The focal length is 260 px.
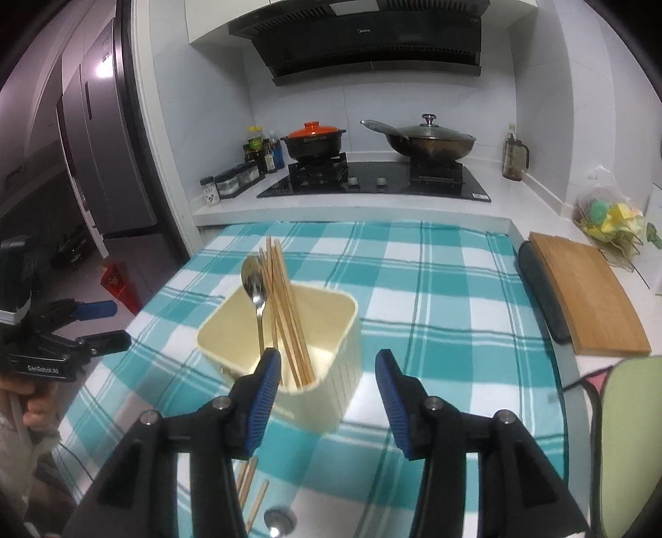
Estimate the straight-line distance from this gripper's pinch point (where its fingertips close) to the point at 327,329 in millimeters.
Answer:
198

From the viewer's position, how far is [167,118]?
600 millimetres

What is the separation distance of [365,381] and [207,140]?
3.308 feet

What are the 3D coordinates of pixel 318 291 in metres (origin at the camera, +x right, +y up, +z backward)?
(-0.010, -0.005, -0.291)

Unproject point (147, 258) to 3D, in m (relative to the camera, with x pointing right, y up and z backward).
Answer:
(-0.890, 0.138, -1.029)

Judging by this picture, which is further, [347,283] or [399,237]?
[399,237]

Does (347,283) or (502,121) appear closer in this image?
(347,283)

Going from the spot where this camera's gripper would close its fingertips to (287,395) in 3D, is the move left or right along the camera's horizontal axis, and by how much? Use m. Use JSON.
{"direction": "left", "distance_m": 0.035}

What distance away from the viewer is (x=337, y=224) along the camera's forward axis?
66.7 centimetres

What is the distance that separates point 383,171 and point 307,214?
383 mm

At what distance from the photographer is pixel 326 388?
0.213 metres

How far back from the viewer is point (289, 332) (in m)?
0.299

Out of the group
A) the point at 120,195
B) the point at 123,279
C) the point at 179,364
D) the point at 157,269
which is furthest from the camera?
the point at 123,279

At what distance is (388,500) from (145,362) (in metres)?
0.463

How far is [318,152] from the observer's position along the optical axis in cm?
81.0

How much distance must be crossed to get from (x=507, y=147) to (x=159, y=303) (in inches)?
51.37

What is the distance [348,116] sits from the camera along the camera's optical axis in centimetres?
95.6

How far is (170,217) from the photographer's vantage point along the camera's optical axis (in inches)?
30.38

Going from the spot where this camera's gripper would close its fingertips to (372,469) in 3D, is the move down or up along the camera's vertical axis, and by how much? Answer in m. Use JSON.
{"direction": "down", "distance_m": 0.167}

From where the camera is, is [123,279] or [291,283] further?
[123,279]

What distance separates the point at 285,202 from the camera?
2.417ft

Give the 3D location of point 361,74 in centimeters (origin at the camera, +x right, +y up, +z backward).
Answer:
(15.0, 90.9, -80.3)

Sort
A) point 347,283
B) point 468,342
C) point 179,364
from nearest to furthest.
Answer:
point 468,342 → point 179,364 → point 347,283

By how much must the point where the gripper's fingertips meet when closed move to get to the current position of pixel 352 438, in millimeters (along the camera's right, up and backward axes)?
(29, -143, -132)

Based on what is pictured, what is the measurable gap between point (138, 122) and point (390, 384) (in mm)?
978

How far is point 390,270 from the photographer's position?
49.1 centimetres

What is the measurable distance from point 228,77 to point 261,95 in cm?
20.8
